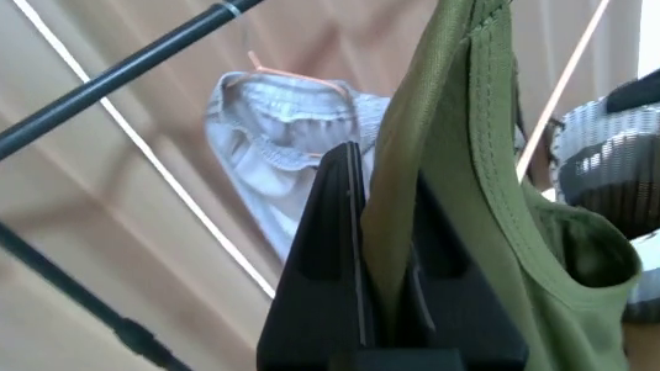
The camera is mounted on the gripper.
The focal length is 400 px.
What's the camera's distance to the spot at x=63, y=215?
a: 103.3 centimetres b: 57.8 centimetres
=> b: 57.8 centimetres
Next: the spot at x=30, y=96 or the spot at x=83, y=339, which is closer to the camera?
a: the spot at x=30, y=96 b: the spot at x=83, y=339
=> a: the spot at x=30, y=96
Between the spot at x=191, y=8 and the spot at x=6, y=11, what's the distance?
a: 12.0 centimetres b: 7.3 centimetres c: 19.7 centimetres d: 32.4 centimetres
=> c: 19.7 centimetres
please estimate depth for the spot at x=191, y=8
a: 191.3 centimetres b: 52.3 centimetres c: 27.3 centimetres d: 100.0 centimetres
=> b: 52.3 centimetres
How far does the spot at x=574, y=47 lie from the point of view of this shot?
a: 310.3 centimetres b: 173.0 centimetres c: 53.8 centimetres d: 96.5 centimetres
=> d: 96.5 centimetres
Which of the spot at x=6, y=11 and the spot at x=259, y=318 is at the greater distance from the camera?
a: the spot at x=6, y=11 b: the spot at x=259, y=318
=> b: the spot at x=259, y=318
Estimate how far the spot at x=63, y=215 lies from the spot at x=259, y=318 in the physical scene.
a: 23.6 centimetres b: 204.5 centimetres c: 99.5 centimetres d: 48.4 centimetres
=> d: 48.4 centimetres
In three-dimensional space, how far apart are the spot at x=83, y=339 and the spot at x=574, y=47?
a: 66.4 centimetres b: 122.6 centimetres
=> b: 122.6 centimetres
